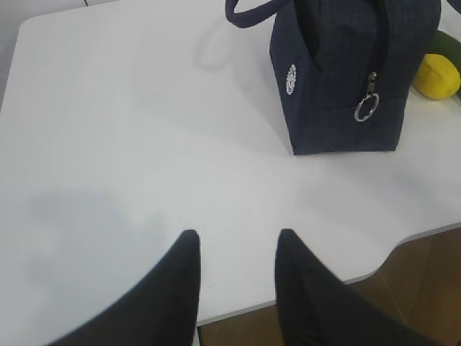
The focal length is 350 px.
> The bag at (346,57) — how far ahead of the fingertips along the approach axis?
22.2 cm.
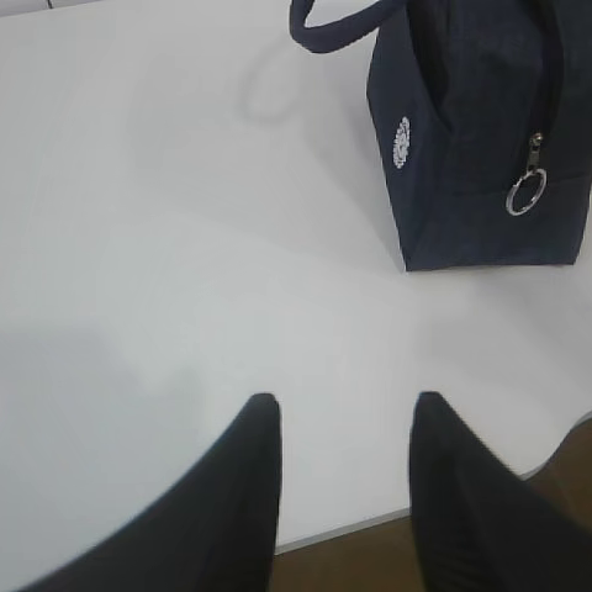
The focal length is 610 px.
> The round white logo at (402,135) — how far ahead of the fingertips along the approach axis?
31.8 cm.
